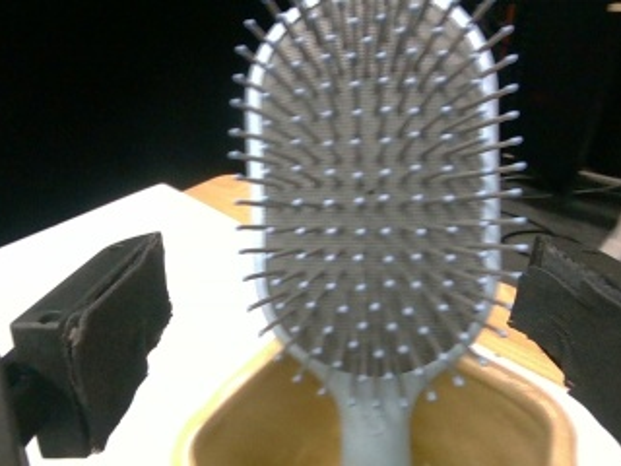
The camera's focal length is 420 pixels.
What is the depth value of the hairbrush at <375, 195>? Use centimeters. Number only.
11
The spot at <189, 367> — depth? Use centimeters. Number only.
26
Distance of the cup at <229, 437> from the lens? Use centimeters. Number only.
12
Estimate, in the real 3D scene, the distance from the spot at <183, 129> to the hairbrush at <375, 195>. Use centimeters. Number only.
118
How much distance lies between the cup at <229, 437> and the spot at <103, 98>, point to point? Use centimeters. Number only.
102
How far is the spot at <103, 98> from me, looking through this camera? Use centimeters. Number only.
95
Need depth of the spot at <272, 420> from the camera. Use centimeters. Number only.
14
